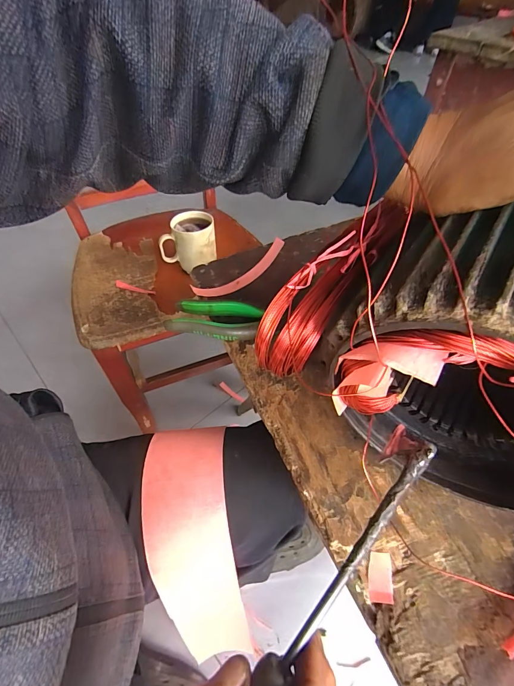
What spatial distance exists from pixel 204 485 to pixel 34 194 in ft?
1.015

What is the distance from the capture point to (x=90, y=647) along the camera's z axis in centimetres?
24.5

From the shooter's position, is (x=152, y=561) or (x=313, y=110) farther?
(x=152, y=561)

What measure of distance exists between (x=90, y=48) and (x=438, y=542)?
15.23 inches

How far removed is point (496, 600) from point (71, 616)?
0.875ft

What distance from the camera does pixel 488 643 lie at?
0.207 metres

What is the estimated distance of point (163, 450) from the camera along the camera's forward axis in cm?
39.6

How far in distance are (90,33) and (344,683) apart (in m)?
0.943

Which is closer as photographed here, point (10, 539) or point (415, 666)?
point (10, 539)

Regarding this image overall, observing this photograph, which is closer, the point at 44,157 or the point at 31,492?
the point at 31,492

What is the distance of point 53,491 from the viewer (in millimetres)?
198

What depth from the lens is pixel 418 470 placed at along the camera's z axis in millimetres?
198

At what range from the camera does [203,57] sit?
0.196 m

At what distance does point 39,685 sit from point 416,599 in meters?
0.227

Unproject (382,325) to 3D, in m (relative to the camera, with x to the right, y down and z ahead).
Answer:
(0.067, -0.009, 0.183)

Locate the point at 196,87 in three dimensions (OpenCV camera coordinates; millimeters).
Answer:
(-36, -149, 205)

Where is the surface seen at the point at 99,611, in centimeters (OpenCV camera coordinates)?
(-12.5, 21.4, 25.6)

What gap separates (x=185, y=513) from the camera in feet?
1.176

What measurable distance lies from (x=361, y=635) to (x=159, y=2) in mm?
961

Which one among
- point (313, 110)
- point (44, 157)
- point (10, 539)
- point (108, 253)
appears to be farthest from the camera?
point (108, 253)

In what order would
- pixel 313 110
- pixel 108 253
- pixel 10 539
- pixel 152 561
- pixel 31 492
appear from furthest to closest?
pixel 108 253 > pixel 152 561 > pixel 313 110 > pixel 31 492 > pixel 10 539

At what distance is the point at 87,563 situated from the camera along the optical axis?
265mm

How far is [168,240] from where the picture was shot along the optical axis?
0.668 m
